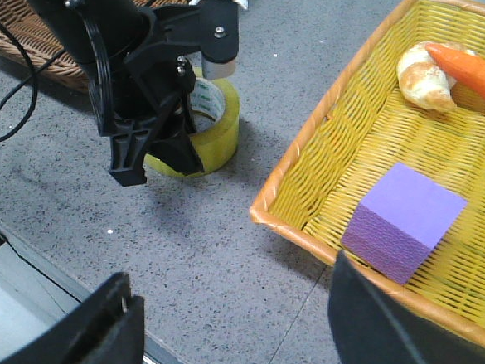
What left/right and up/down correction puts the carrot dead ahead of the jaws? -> Right 0.243 m and up 0.035 m.
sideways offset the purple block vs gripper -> Right 0.125 m.
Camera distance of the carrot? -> 0.417 m.
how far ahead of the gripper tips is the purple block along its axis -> 0.176 m.
